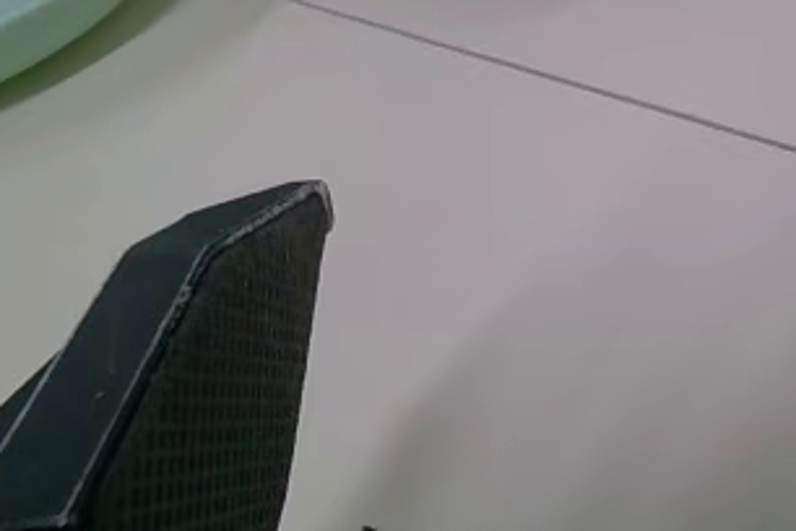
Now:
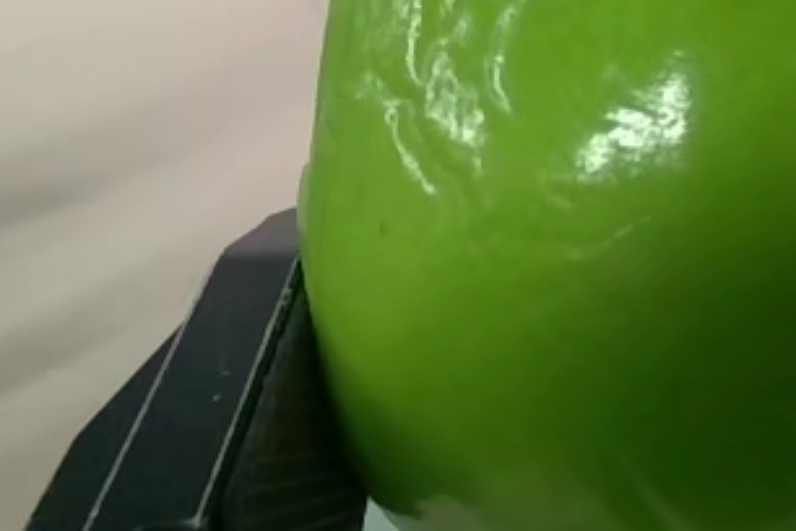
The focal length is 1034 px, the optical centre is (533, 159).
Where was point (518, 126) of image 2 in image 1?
out of view
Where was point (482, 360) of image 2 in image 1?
out of view
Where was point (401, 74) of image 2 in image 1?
out of view
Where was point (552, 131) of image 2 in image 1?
out of view
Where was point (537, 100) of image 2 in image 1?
out of view
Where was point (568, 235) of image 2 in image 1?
out of view
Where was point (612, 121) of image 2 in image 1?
out of view
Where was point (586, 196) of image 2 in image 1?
out of view
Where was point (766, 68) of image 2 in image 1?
out of view
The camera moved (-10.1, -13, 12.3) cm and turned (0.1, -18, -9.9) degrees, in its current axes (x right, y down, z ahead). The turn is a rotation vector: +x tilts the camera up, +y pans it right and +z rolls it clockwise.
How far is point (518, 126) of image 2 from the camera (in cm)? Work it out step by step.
In image 1: out of view, so can't triangulate
Estimated depth ≈ 6.1 cm
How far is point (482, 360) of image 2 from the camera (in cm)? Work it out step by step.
In image 1: out of view, so can't triangulate
Estimated depth ≈ 6.2 cm
